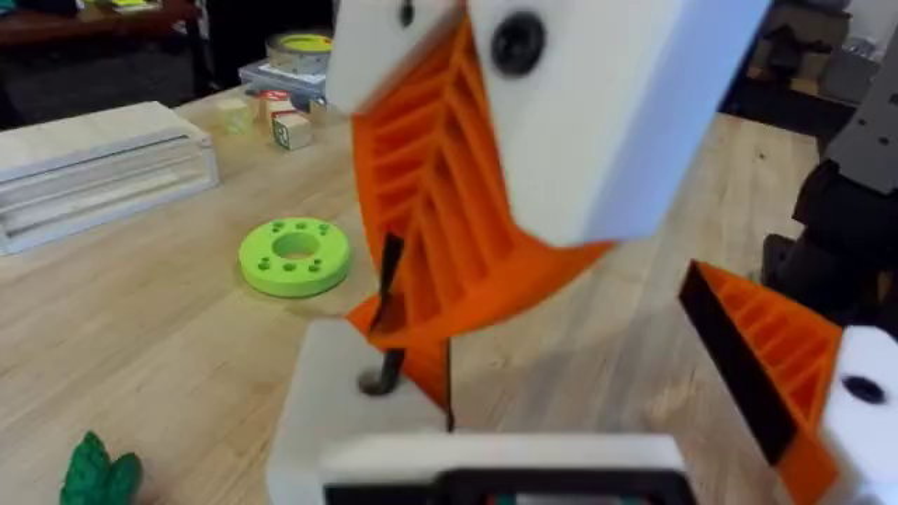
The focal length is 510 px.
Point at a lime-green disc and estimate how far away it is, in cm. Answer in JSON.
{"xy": [295, 250], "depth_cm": 43.9}
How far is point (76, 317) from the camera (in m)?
0.361
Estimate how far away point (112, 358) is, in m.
0.337
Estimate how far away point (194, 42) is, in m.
2.536
